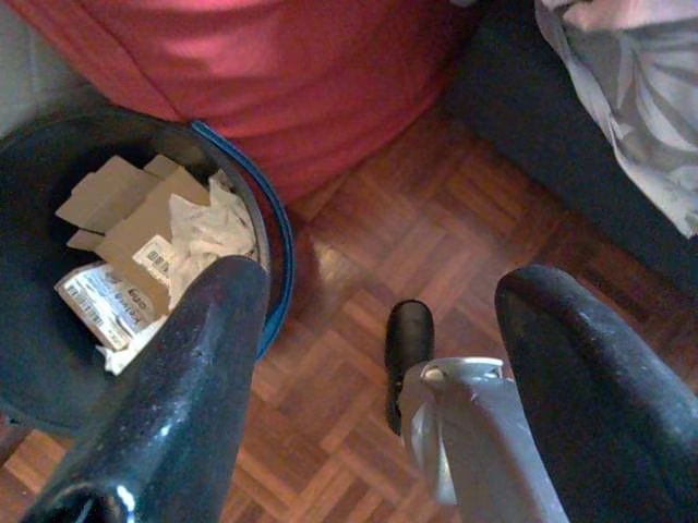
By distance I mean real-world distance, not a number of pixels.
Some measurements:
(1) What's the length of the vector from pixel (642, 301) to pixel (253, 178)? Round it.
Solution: 0.61m.
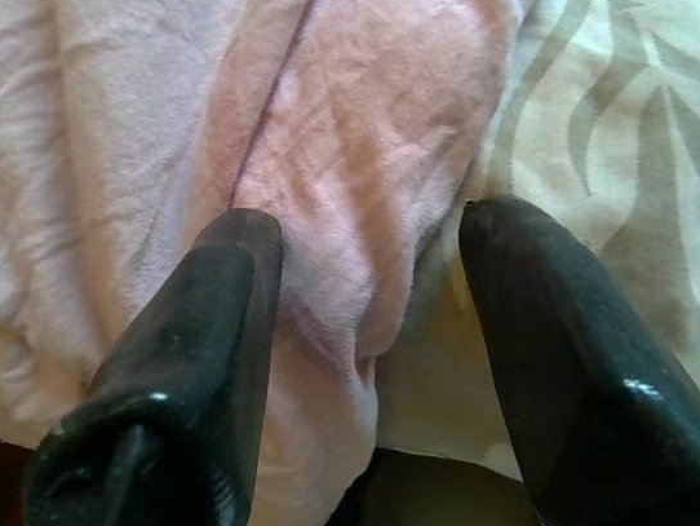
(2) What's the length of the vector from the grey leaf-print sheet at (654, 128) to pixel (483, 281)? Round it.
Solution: 0.05m.
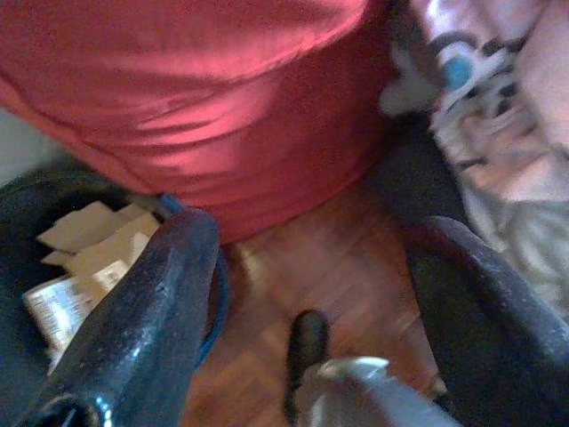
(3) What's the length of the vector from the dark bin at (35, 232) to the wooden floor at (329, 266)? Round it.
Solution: 0.47m.
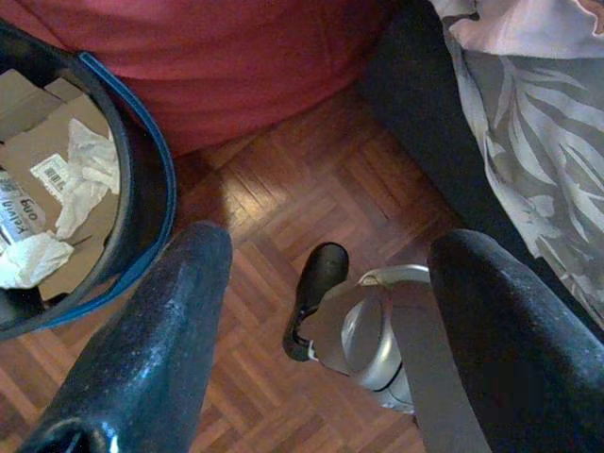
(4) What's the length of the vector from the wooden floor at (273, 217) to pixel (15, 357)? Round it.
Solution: 0.48m.
